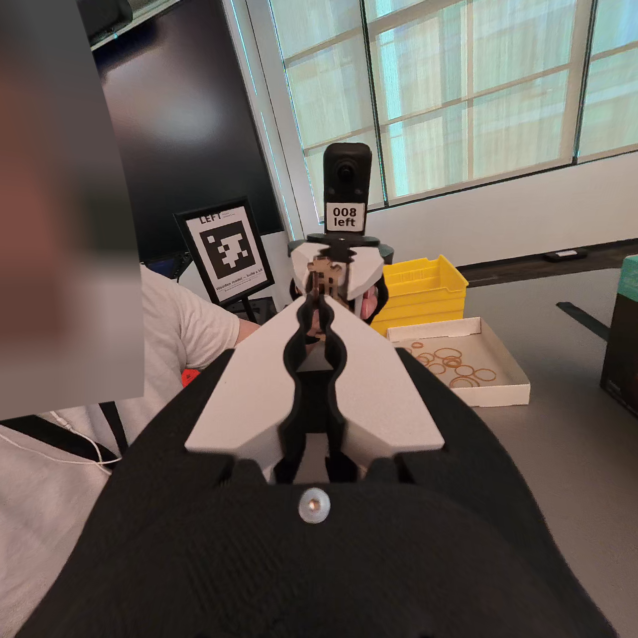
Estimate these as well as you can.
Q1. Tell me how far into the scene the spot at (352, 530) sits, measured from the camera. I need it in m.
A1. It's 0.05 meters away.

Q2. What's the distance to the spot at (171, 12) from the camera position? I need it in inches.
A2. 44 inches.

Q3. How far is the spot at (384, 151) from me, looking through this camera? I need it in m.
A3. Roughly 2.49 meters.

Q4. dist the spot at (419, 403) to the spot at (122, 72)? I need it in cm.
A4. roughly 191 centimeters

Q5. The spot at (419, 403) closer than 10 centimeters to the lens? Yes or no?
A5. yes

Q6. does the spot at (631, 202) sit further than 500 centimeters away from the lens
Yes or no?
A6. no

